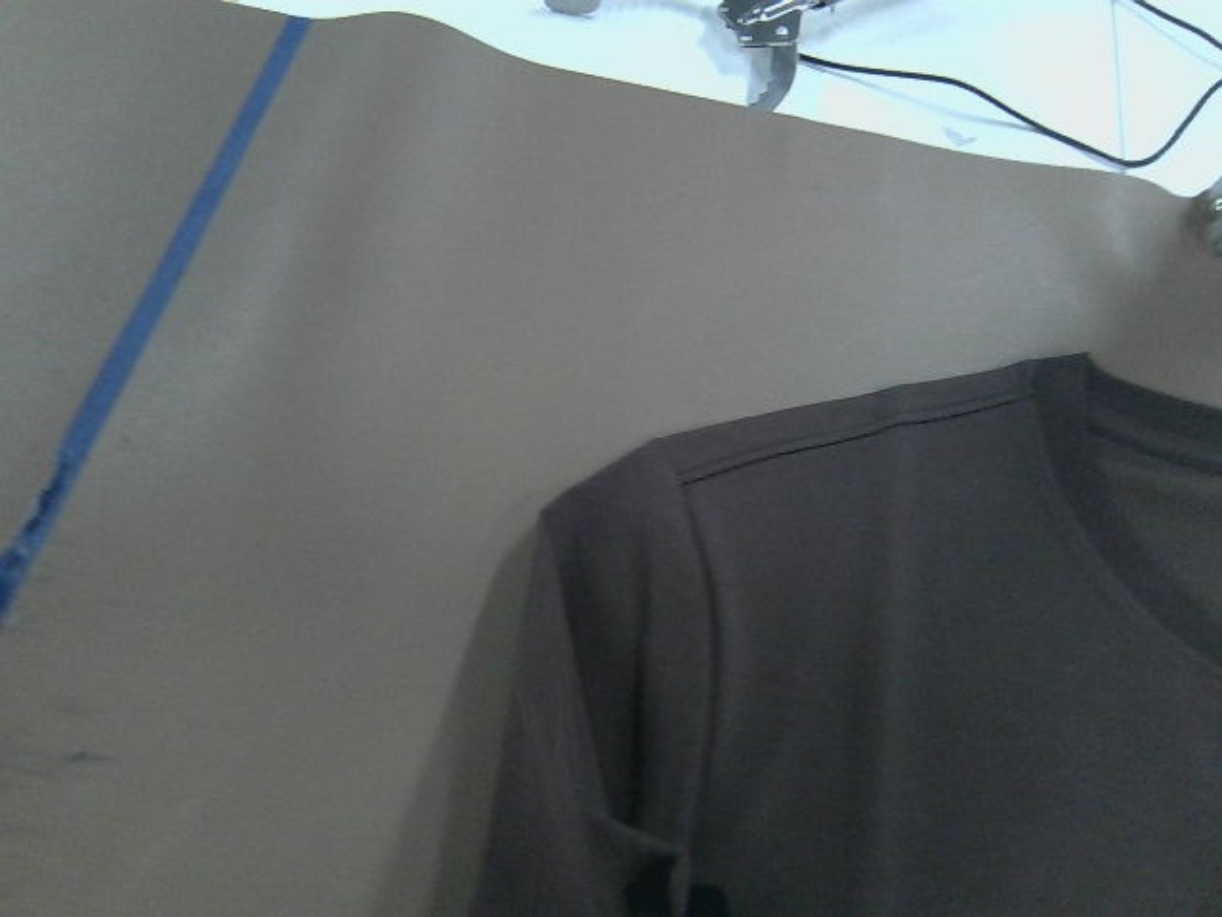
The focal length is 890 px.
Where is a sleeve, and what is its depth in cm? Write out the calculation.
Pixel: (604, 734)
Opposite edges: (514, 677), (704, 697)
Span in pixels = sqrt((704 - 514)**2 + (697 - 677)**2) = 191 px
True span ~ 5.5 cm
Depth = focal length * true span / span in pixels = 890 * 5.5 / 191 = 25.6 cm
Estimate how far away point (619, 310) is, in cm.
31.1
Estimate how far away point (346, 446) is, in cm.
28.2
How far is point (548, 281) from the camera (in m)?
0.314
